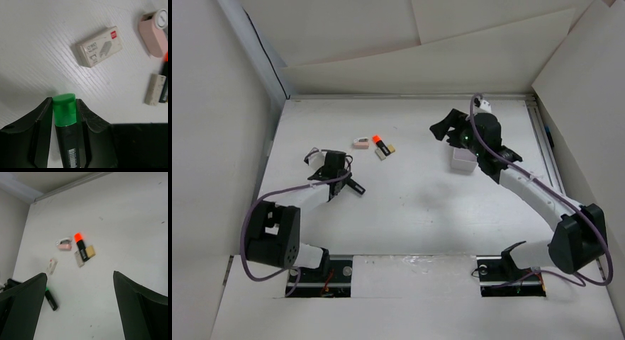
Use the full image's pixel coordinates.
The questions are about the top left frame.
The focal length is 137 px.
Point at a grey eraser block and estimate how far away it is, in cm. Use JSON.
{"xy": [155, 89], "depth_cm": 22.7}
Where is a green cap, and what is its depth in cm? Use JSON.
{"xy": [64, 110], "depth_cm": 14.2}
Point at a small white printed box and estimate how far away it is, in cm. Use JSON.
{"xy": [99, 46], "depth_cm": 16.2}
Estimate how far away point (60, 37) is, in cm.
15.7
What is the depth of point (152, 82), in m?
0.230
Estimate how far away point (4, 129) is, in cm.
7.2
